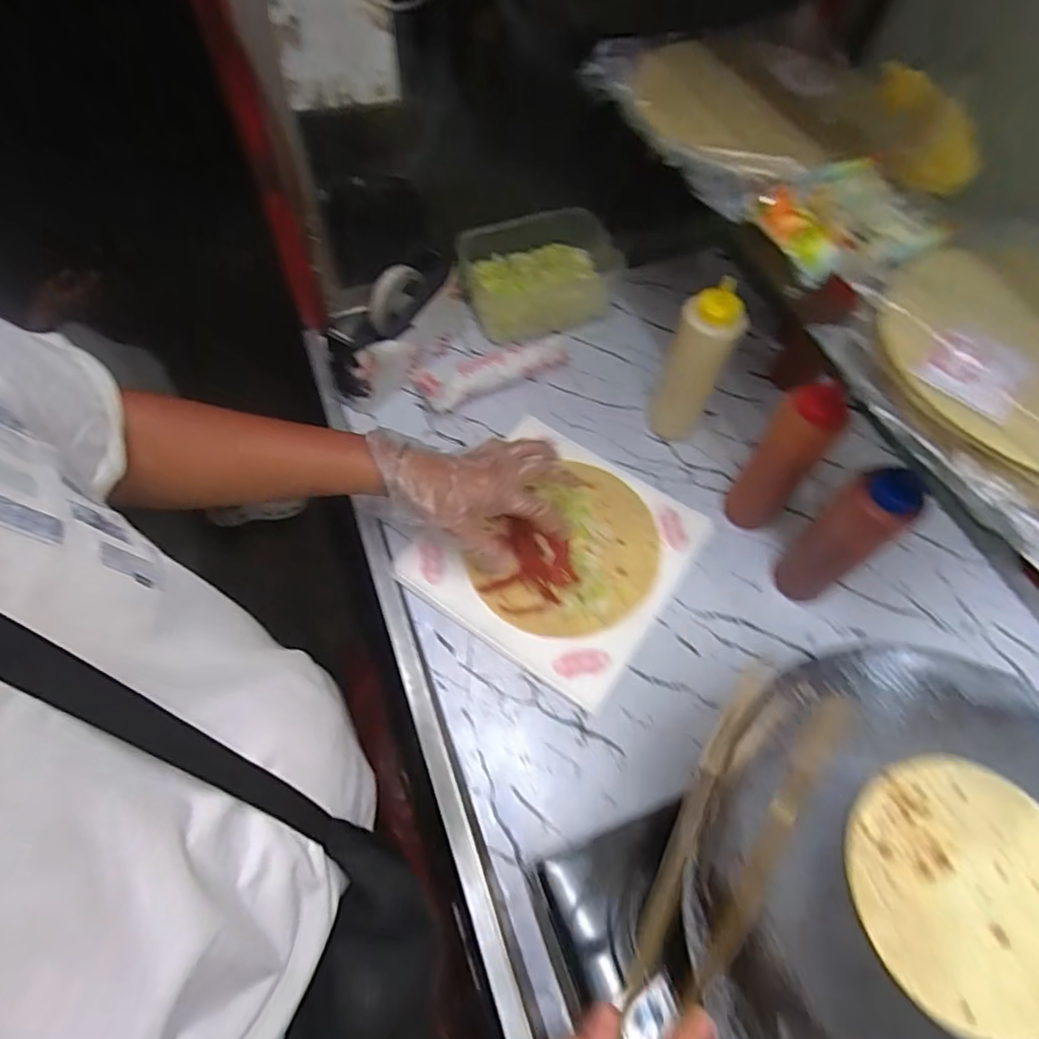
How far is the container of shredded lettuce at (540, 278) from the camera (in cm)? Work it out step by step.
Edges: (463, 295), (621, 257)
Real size ≈ 22.0 cm
Size in pixels = √((621 - 463)² + (295 - 257)²) = 163 px
Focal length ≈ 580 px
Depth = focal length · real size / size in pixels = 580 · 22.0 / 163 = 78.3 cm
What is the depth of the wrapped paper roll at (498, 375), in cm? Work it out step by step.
Edges: (421, 397), (563, 337)
Real size ≈ 19.1 cm
Size in pixels = √((563 - 421)² + (397 - 337)²) = 154 px
Depth = focal length · real size / size in pixels = 580 · 19.1 / 154 = 71.9 cm
